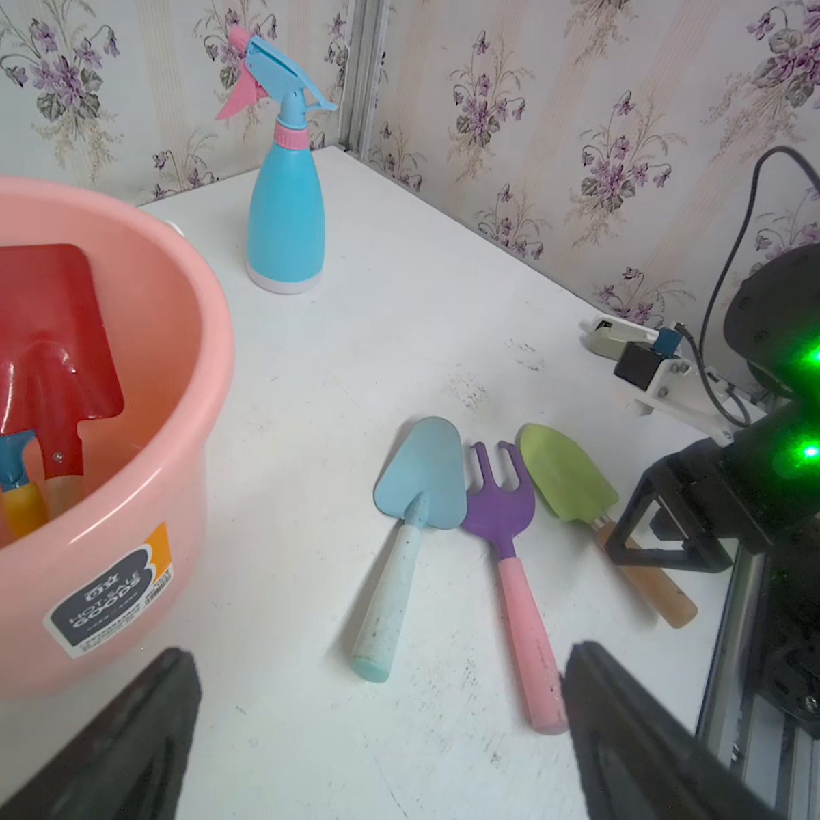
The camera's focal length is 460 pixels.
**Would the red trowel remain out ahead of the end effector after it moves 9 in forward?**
no

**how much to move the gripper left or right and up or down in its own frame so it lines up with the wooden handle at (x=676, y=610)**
8.4 in right, 7.4 in down

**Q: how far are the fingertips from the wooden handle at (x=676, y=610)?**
roughly 13.1 in

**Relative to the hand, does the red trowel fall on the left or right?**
left

